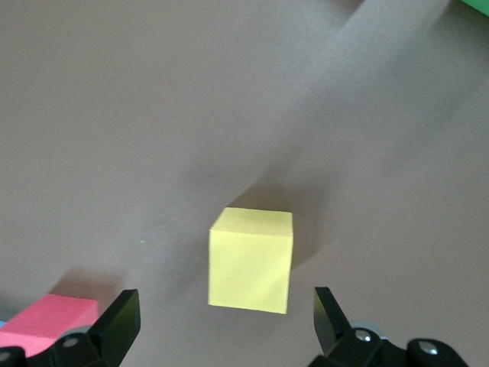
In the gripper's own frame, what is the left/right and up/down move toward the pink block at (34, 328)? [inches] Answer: 7.1 inches left, then 3.2 inches down
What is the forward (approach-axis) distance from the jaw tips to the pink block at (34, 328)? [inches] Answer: approximately 3.7 inches
